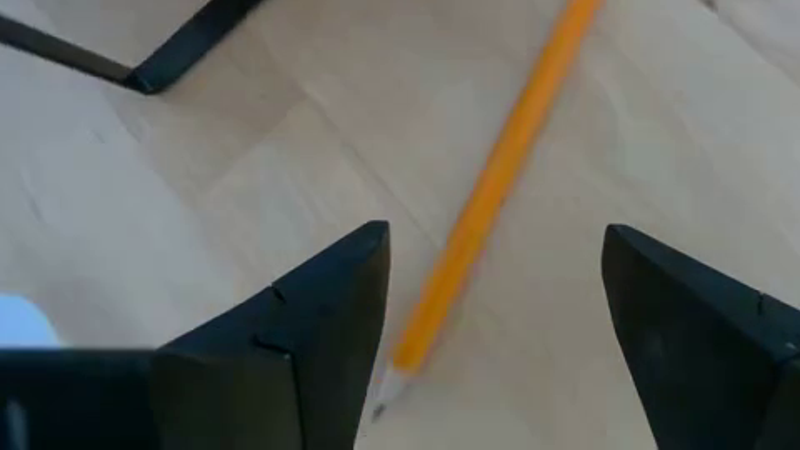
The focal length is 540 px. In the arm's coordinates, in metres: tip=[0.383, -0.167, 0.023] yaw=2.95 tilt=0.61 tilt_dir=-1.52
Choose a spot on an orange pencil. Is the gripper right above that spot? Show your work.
Orange pencil: at (534, 105)
Where the gripper would land: (511, 258)
Error right in the image ≈ 0.008 m
Error up in the image ≈ 0.039 m
Image right, in the arm's axes = (cos(yaw), sin(yaw)) = (cos(2.95), sin(2.95)) = (-0.982, 0.190)
Image up, in the arm's axes = (-sin(yaw), cos(yaw)) = (-0.190, -0.982)
Move = error right * image right + error up * image up = 0.008 * (-0.982, 0.190) + 0.039 * (-0.190, -0.982) = (-0.015, -0.037) m
Goal = tip + move = (0.383, -0.167) + (-0.015, -0.037) = (0.368, -0.204) m
Length of the move = sqrt((-0.015)^2 + (-0.037)^2) = 0.040 m
Lined up (within 0.02 m)? 0.040 >= 0.02, so no
